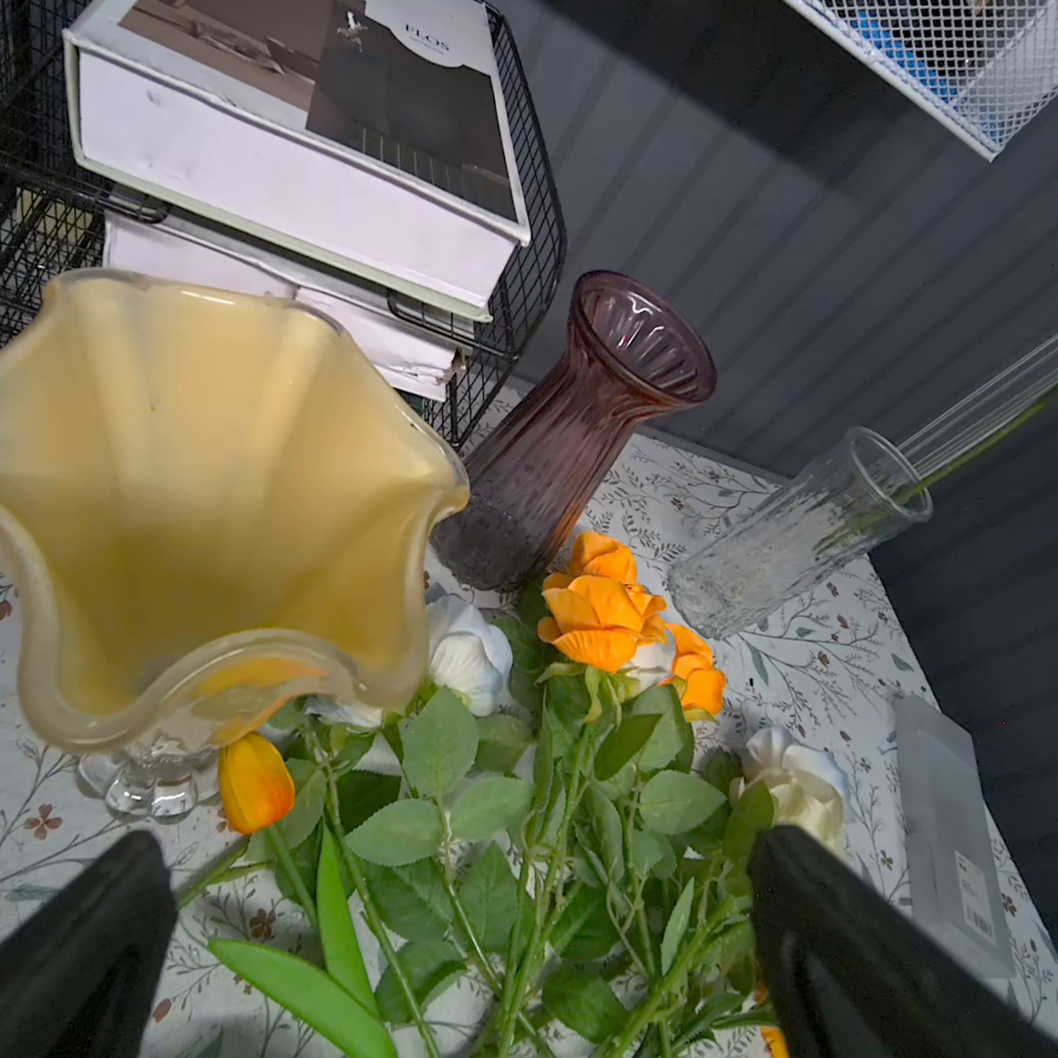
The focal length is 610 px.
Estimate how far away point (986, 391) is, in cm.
69.8
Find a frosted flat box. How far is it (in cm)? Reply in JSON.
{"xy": [952, 864], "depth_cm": 49.9}
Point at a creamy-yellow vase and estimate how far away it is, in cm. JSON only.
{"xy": [167, 494], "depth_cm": 23.5}
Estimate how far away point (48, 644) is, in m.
0.127
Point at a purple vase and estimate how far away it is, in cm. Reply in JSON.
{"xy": [586, 428], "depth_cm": 37.1}
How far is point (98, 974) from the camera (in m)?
0.077
